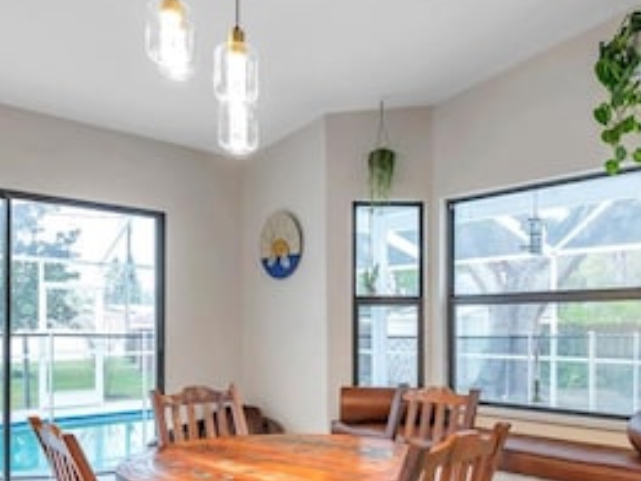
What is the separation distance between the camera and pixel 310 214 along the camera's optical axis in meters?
4.27

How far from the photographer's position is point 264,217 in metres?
4.67

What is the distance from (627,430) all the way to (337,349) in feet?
5.87

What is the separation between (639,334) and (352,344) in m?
1.70

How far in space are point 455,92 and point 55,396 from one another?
313cm

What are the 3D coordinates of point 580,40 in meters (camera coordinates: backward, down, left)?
(-3.49, -1.03, -1.39)

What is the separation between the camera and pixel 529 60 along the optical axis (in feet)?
12.3

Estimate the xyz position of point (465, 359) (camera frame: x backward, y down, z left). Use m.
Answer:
(-3.99, 0.79, -0.94)

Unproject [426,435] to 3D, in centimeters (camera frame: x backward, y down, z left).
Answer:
(-280, 91, -49)

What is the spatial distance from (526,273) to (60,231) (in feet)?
9.33

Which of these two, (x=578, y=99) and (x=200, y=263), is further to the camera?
(x=200, y=263)

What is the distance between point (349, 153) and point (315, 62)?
0.80 metres

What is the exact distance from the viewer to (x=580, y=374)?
3442mm

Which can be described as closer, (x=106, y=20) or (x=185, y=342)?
(x=106, y=20)

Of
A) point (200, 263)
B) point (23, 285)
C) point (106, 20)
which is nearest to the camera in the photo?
point (106, 20)

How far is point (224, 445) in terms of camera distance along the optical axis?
8.14 ft

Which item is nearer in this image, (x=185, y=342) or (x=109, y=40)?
(x=109, y=40)

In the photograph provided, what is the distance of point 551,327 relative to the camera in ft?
11.9

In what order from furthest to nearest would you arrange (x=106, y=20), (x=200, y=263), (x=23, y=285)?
(x=200, y=263) → (x=23, y=285) → (x=106, y=20)

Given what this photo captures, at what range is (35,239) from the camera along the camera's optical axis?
12.8 feet

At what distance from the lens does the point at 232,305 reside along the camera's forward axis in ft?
15.5

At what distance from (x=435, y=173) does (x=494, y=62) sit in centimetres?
77

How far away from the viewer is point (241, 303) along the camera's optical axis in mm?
4767
